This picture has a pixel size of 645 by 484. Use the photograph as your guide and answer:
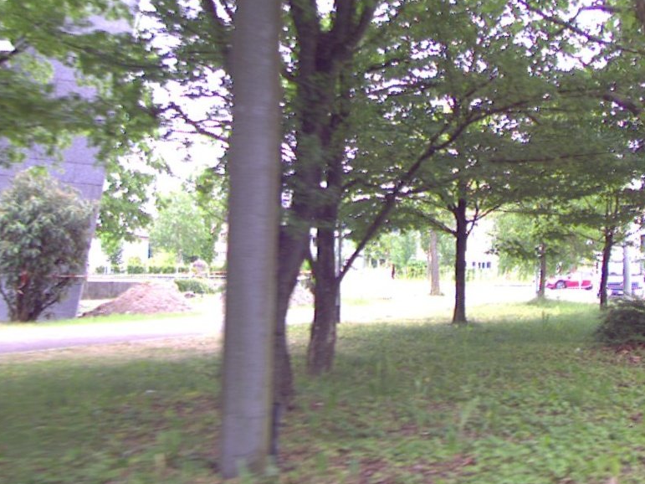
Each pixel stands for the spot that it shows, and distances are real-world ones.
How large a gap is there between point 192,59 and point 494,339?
29.2ft

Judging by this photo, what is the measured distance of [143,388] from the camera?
27.0 ft

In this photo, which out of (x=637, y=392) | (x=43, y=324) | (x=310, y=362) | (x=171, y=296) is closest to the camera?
(x=637, y=392)

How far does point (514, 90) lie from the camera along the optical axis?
875cm

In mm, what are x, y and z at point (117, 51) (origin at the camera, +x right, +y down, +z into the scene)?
(-1569, -1399, 6328)

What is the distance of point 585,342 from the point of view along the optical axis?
13.3 metres

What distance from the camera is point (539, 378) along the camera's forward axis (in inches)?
333

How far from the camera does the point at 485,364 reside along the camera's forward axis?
10365 mm

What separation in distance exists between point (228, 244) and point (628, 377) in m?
6.05

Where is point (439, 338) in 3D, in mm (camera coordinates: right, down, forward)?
(1984, 1583, 14203)

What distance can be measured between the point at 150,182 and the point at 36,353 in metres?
21.0

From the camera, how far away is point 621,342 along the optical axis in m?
11.9

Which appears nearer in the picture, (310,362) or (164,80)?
(164,80)

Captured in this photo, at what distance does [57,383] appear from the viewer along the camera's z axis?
8.67 metres

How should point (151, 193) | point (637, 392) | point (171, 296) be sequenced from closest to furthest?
point (637, 392) → point (171, 296) → point (151, 193)

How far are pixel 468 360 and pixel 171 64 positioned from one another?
580 centimetres

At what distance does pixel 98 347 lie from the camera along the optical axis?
43.2 feet

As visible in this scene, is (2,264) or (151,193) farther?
(151,193)

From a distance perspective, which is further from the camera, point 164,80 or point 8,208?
point 8,208

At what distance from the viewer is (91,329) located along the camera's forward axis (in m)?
15.9

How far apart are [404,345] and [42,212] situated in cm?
920

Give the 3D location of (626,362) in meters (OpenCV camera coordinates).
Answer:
(3.55, 1.35, 9.78)

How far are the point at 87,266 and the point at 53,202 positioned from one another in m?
4.35
